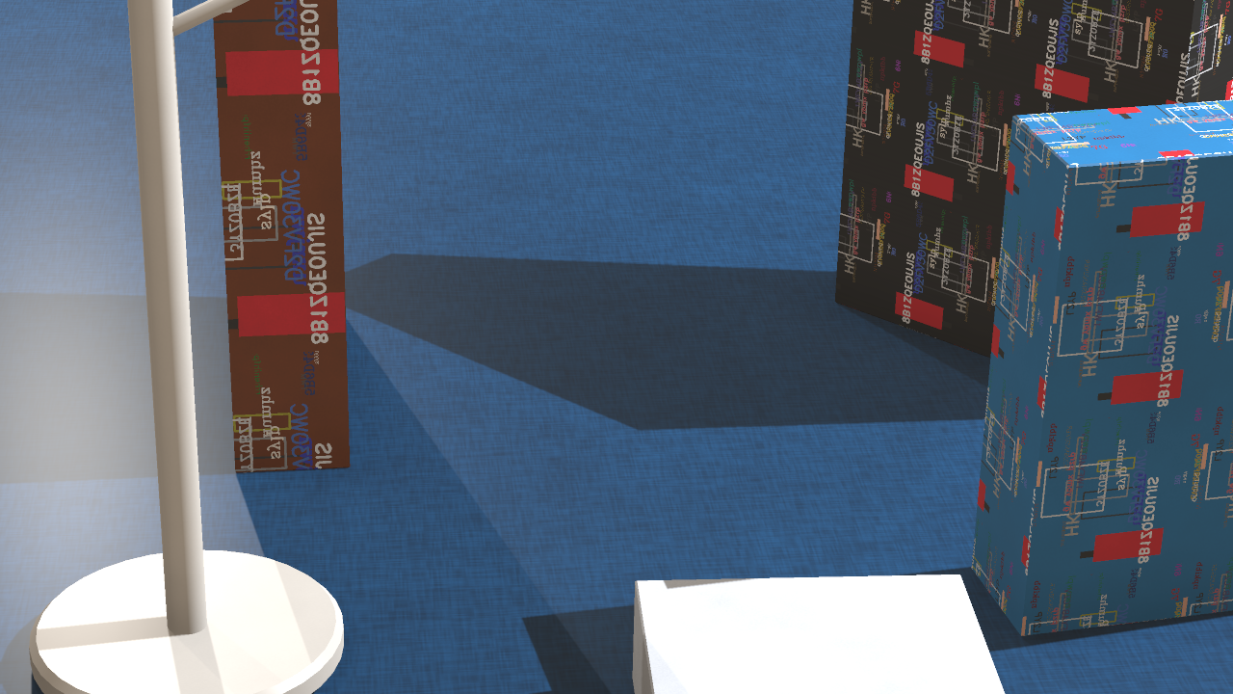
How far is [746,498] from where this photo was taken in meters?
1.217

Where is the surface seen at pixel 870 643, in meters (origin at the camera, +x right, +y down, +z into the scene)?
(0.099, 0.116, 1.014)

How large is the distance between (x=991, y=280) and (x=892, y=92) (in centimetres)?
11.0

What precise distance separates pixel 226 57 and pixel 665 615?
32.1cm

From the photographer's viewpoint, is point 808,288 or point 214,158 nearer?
point 808,288

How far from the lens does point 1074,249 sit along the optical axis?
1.034 metres

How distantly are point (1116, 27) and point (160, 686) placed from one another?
0.551 meters

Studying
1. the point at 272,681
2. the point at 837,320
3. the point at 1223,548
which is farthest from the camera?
the point at 837,320

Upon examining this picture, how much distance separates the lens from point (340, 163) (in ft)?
3.835

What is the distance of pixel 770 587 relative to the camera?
1.051 metres

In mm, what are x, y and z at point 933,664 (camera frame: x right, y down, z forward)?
(122, 122, 1001)

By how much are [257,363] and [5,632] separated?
181mm

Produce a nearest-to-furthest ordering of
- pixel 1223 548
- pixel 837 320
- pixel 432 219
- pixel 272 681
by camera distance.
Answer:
pixel 272 681 → pixel 1223 548 → pixel 837 320 → pixel 432 219

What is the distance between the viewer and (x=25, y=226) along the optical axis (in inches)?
58.73

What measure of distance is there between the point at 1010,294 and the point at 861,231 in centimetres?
30.7

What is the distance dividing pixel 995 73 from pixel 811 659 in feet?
1.343

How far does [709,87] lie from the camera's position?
5.669 feet

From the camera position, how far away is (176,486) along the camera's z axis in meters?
1.043

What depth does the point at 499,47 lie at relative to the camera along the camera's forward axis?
1792mm

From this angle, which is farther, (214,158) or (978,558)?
(214,158)

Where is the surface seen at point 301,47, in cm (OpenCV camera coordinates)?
(-13.9, -13.2, 114.3)

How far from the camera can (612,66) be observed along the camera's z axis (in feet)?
5.776
